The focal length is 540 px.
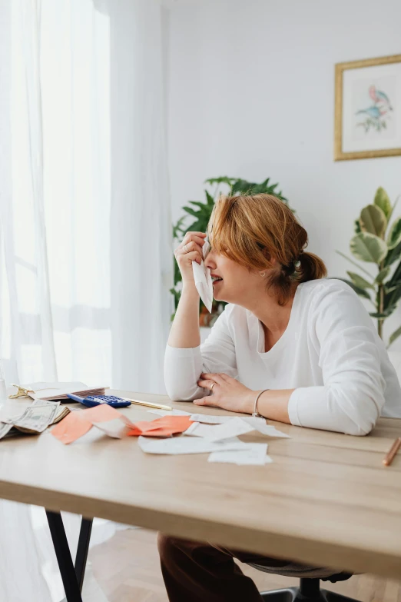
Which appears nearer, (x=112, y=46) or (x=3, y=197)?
(x=3, y=197)

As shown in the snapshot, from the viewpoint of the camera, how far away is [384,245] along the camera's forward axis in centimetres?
260

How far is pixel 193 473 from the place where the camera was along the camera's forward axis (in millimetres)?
788

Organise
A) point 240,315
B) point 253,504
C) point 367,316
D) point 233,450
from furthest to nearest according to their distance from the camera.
1. point 240,315
2. point 367,316
3. point 233,450
4. point 253,504

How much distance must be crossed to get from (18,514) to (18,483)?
1.09 metres

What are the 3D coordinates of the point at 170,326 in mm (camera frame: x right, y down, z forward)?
(-166, 139, 2971)

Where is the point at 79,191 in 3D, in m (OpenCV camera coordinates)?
(-0.50, -0.45, 2.24)

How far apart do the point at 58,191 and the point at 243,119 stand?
1519 millimetres

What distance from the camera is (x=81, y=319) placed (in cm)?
226

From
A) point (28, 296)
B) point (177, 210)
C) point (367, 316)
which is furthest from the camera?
point (177, 210)

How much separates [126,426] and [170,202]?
203cm

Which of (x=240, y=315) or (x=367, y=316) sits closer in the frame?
(x=367, y=316)

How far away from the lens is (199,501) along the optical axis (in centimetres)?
68

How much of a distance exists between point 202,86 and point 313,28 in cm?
71

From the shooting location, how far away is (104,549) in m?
2.17

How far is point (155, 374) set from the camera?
2828 mm

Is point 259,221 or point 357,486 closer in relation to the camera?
point 357,486

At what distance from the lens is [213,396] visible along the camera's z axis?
1.26 m

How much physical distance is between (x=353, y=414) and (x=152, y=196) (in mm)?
1990

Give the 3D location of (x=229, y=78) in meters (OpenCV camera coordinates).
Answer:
(0.17, -1.32, 3.24)

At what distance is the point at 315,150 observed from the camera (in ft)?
9.97

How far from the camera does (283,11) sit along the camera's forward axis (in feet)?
10.1

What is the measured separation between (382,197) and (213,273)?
5.18 ft
